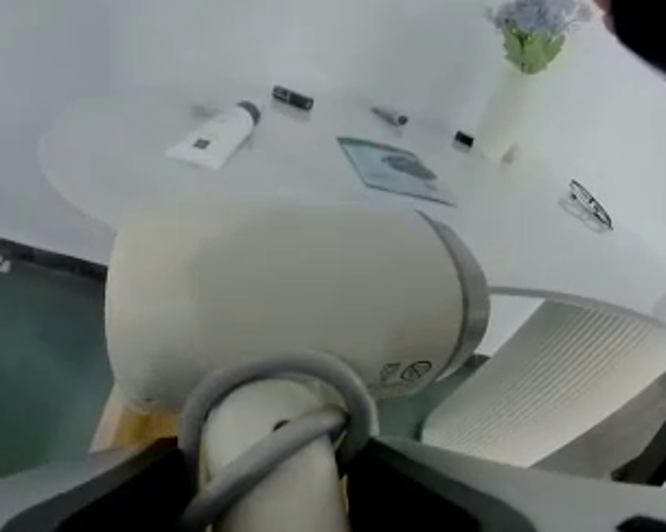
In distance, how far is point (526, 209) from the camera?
46.4 cm

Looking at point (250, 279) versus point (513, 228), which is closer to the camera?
point (250, 279)

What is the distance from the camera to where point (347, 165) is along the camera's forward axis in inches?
13.71

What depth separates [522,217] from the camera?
1.377ft

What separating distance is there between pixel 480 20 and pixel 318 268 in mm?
775

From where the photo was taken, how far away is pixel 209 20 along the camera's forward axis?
0.56 meters

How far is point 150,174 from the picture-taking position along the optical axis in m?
0.22

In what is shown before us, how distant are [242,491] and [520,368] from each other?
28.33 inches

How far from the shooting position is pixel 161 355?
84 mm

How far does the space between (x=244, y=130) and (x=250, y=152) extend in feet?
0.09

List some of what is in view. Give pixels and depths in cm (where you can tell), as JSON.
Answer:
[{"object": "grey cord", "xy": [279, 366]}, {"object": "hair dryer", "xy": [288, 298], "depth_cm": 9.6}]

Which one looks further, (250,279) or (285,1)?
(285,1)

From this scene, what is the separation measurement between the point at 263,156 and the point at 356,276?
0.794 ft

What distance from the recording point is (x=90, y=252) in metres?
0.90

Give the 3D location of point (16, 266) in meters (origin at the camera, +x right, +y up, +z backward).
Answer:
(-1.160, 0.007, -0.884)

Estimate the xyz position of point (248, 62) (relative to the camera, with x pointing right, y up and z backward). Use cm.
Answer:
(-16.3, 43.6, -62.4)

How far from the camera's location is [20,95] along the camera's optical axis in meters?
0.57

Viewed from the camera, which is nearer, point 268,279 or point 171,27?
point 268,279
